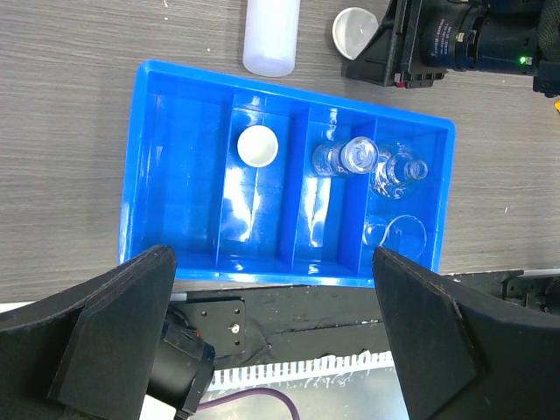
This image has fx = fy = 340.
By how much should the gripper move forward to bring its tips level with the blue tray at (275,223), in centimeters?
18.2 cm

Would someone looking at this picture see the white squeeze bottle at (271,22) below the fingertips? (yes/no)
no

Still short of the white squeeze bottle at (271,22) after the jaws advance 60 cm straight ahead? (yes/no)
no

